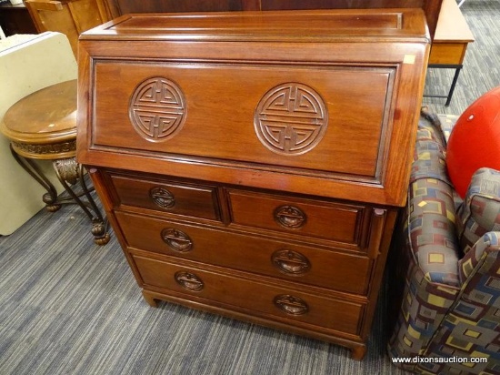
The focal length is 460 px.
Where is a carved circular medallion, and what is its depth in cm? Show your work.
Position in the image: (291, 119)
Opposite edges: (258, 137), (323, 100)
Apparent span = sqrt((323 - 258)^2 + (137 - 100)^2) = 75 px
Physical span ≈ 17.9 cm
Distance = focal length * physical span / apparent span = 460 * 17.9 / 75 = 109.8 cm
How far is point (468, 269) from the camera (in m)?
1.132
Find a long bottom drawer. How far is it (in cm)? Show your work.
Position in the image: (250, 296)
Opposite edges: (137, 268), (359, 321)
Apparent span = sqrt((359 - 137)^2 + (321 - 268)^2) = 228 px
Physical span ≈ 73.5 cm
Distance = focal length * physical span / apparent span = 460 * 73.5 / 228 = 148.3 cm
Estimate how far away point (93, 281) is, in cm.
192.6
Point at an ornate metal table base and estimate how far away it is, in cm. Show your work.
Position in the image: (71, 193)
Opposite edges: (11, 145), (109, 236)
Apparent span = sqrt((109 - 11)^2 + (236 - 145)^2) = 134 px
Physical span ≈ 59.9 cm
Distance = focal length * physical span / apparent span = 460 * 59.9 / 134 = 205.6 cm
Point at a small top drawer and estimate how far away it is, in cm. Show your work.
Position in the image: (299, 216)
Opposite edges: (230, 203), (361, 227)
Apparent span = sqrt((361 - 230)^2 + (227 - 203)^2) = 133 px
Physical span ≈ 33.9 cm
Distance = focal length * physical span / apparent span = 460 * 33.9 / 133 = 117.2 cm
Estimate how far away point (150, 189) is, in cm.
129.4
